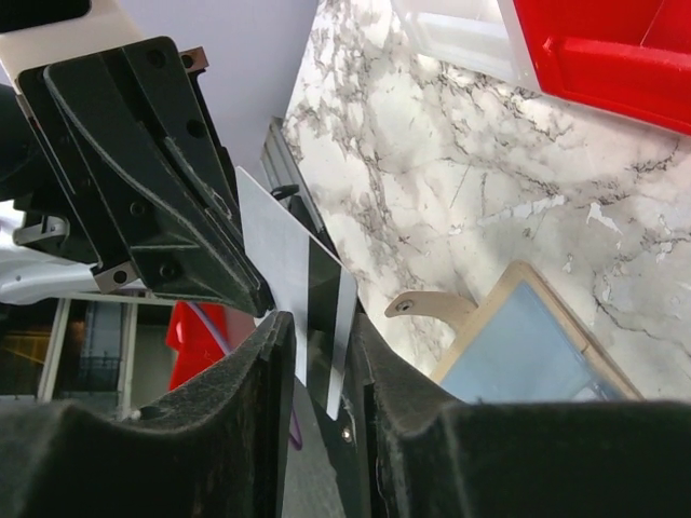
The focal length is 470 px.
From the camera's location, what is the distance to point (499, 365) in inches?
9.67

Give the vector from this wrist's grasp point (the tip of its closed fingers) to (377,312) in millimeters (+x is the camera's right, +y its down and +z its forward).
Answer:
(33, 23, 222)

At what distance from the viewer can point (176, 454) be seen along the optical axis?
45 mm

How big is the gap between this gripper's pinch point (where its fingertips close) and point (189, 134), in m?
0.096

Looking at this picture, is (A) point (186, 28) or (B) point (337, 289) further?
(A) point (186, 28)

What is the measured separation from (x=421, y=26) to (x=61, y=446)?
11.36 inches

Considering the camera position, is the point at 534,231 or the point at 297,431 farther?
the point at 297,431

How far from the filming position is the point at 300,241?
0.129 metres

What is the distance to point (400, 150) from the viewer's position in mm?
363

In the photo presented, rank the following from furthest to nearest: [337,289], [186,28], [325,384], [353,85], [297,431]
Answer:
[186,28], [297,431], [353,85], [325,384], [337,289]

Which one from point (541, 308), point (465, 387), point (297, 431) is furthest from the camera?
point (297, 431)

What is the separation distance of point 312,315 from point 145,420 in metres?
0.083

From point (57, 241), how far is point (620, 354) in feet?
1.129

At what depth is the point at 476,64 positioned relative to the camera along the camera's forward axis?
0.245 m

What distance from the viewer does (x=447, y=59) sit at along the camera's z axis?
0.276 metres

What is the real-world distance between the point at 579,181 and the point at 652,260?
5.1cm

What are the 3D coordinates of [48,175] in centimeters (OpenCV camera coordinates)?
(-17.1, -4.8, 26.5)

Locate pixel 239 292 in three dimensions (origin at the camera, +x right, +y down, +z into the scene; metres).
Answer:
(-0.037, 0.012, 0.164)

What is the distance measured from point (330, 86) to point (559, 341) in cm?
38.0

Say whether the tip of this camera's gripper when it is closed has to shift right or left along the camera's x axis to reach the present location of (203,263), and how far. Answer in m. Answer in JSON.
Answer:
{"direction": "left", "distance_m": 0.047}

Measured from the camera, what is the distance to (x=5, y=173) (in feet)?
0.816

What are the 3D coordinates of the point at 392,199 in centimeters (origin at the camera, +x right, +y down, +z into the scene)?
(3.6, -4.7, 36.7)

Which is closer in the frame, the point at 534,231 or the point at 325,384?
the point at 325,384

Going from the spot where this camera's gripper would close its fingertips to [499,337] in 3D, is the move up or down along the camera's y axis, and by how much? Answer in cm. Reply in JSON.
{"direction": "down", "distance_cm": 2.2}

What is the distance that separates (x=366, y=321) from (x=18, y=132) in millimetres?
225

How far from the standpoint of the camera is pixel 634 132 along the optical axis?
195 mm

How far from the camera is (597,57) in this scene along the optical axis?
162mm
